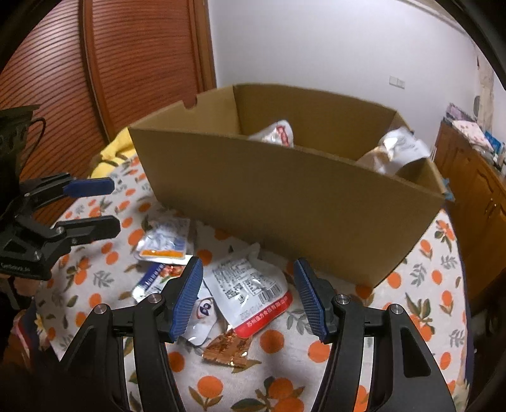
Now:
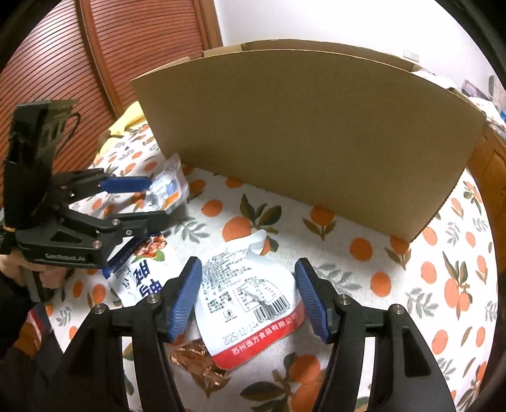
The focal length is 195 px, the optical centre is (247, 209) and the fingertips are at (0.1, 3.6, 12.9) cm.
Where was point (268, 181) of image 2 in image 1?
[251, 233]
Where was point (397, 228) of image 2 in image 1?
[362, 276]
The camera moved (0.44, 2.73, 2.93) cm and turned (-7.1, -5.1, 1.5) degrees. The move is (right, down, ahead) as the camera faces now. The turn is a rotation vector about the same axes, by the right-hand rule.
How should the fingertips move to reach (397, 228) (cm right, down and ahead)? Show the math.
In image 1: (362, 276)
Lens distortion: too large to triangulate
Estimated depth ≈ 11.6 cm
Right of the camera ≈ 11.4 cm
Down from the camera ≈ 1.4 cm
From the fingertips = (right, down, depth) − fingertips = (11.4, 1.4, 11.6) − (0.1, 3.6, 12.9) = (11.3, -2.2, -1.3) cm
Is that point where the fingertips would close? no
